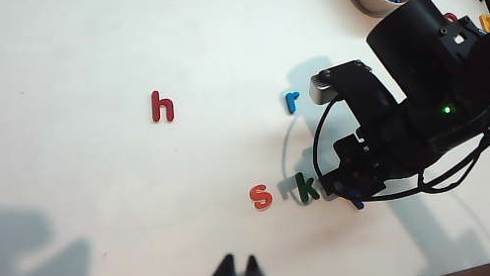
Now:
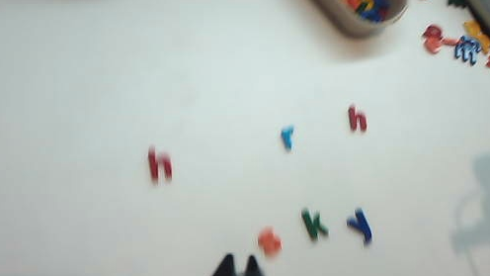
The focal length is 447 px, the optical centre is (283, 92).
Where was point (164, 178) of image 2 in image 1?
[164, 120]
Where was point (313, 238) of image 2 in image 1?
[304, 200]
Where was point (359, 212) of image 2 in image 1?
hidden
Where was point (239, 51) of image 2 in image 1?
[252, 10]
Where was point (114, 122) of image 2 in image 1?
[119, 60]
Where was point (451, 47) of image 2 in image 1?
hidden
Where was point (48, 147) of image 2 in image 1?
[51, 76]
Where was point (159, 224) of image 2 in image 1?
[153, 166]
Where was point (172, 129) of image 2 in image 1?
[177, 76]
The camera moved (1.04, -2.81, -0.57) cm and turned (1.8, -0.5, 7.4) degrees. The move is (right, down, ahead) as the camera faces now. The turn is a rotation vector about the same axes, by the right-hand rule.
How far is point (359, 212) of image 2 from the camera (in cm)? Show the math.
In image 1: hidden, so can't triangulate
Estimated depth ≈ 50.7 cm
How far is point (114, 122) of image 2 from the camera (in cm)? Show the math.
In image 1: (119, 60)
Lens distortion: small
Corrected for the turn = (119, 60) rotated by (-1.8, 0.5, -7.4) degrees = (122, 95)
Shift in y = 95 − 122 = -27 px
Pixels from centre = 95 − 92 = 3 px
Depth = (focal length × move down − pixels from centre × move ahead) / shift = (447 × (-2.81) − 3 × (-0.57)) / (-27) = (-1256.07 − (-1.71)) / (-27) = -1254.36 / (-27) = 46.5 cm
